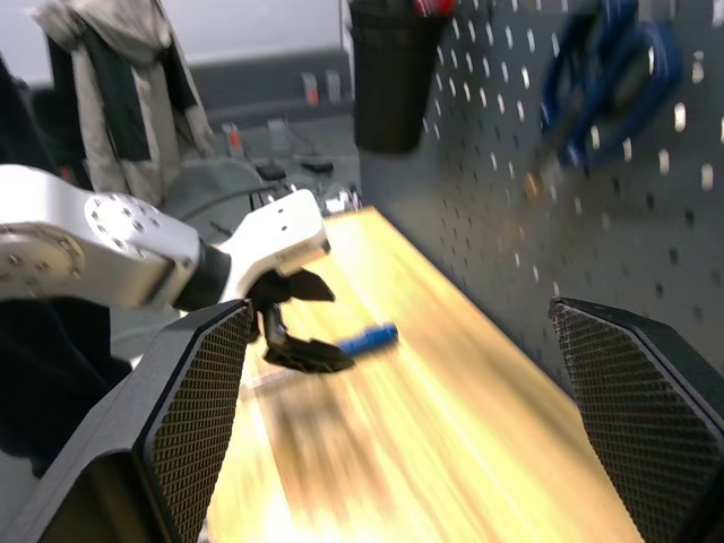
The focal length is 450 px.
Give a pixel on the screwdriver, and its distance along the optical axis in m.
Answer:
(368, 337), 0.419 m

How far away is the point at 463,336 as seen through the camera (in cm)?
42.6

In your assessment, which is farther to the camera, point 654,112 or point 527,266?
point 527,266

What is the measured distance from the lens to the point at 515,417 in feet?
1.14

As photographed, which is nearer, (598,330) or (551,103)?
(598,330)

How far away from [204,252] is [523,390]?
0.27 meters

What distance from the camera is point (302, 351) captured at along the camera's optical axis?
331 mm

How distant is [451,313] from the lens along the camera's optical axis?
0.45m

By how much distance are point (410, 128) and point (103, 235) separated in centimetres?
24.2

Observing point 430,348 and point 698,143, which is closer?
point 698,143

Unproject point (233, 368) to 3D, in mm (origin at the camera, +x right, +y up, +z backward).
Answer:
(-26, -20, -92)

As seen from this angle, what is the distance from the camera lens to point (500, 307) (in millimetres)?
422

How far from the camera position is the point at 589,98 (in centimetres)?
24.6

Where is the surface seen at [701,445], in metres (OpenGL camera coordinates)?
(0.047, -0.024, -0.061)

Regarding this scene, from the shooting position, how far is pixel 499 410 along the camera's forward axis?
35.5 cm

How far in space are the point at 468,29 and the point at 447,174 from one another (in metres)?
0.13

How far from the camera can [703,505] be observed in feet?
0.20

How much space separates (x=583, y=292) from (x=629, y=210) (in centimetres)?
7.4
